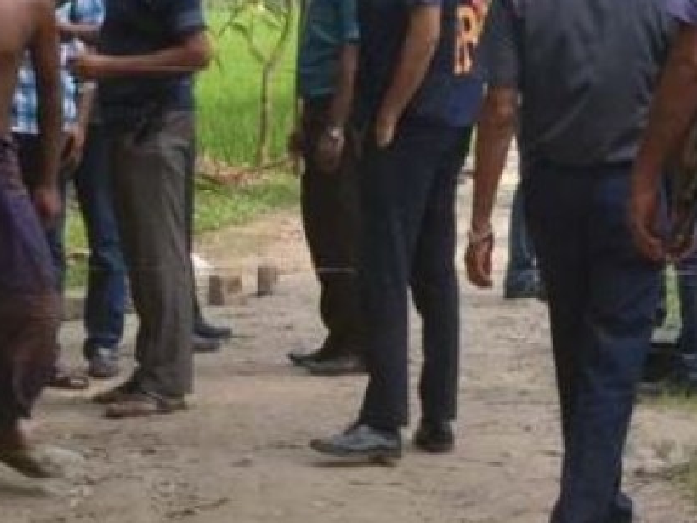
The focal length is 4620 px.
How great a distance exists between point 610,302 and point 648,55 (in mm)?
651

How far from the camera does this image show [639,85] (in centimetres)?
1169

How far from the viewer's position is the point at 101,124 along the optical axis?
16027 millimetres

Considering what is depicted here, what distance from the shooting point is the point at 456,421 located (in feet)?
52.5

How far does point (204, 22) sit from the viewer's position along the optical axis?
51.2 ft

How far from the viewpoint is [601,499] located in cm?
1155

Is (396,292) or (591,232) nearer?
(591,232)

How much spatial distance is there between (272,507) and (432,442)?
1.39m

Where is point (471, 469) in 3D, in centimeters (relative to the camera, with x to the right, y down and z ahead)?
(38, 65, 1453)

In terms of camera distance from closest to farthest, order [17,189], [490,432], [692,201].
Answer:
[692,201], [17,189], [490,432]

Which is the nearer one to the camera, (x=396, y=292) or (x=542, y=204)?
(x=542, y=204)

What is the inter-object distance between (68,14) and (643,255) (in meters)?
6.34

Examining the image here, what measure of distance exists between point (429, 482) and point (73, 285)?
874 centimetres

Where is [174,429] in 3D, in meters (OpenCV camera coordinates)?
(-0.59, 0.57, 15.65)

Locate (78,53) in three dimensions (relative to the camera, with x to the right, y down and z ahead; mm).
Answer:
(-932, -717, 15971)

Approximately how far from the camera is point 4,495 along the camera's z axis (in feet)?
45.1

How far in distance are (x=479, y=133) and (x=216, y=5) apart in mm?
50371

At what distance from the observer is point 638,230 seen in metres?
10.7

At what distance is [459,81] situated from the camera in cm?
1445

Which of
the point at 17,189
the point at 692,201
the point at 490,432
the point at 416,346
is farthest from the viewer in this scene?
the point at 416,346

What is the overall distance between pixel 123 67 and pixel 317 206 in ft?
7.90

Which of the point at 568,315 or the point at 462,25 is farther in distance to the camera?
the point at 462,25

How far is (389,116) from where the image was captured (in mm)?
14132
